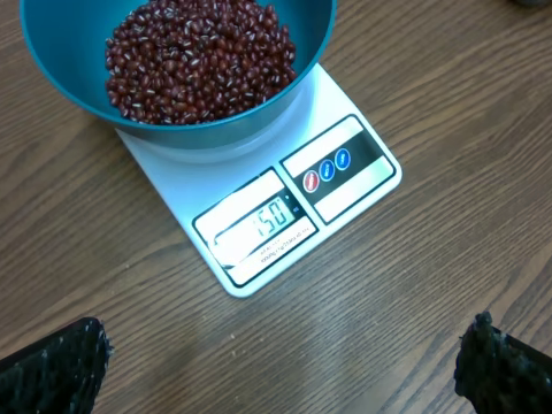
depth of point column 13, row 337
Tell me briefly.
Point column 13, row 337 sits about 248 millimetres away.
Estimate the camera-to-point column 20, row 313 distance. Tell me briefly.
252 millimetres, roughly.
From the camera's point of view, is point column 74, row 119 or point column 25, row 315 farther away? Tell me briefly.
Point column 74, row 119 is more distant.
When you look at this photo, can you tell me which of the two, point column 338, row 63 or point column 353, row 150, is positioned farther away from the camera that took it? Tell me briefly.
My answer is point column 338, row 63.
